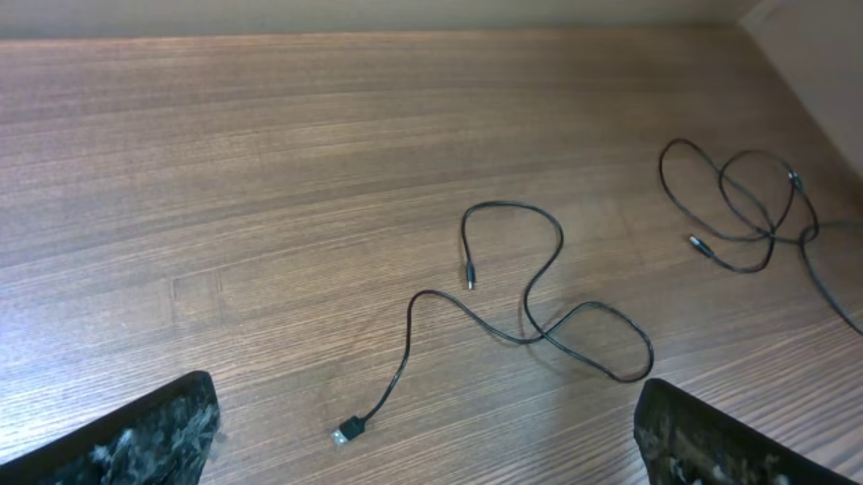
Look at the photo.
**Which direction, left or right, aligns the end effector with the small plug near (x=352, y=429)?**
left

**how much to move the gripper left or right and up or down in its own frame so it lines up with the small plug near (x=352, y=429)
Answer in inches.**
2.5 left, 8.5 down

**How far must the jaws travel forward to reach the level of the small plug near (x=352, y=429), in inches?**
7.0

